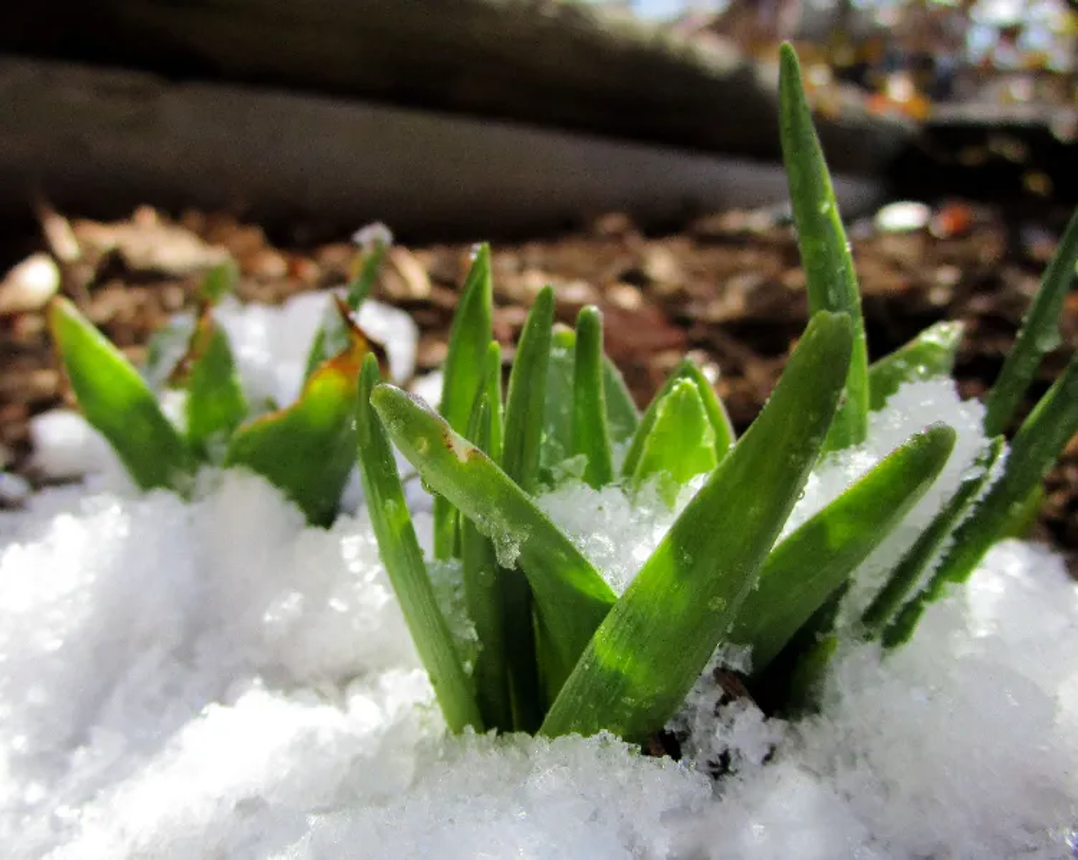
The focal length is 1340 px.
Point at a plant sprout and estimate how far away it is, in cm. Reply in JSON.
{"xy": [222, 400], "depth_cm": 31.6}
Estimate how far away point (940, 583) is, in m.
0.236
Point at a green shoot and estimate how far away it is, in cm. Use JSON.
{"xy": [706, 557], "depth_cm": 19.8}
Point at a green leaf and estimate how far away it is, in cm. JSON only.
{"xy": [526, 481], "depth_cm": 22.8}
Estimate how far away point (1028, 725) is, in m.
0.219
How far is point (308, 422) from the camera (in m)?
0.281
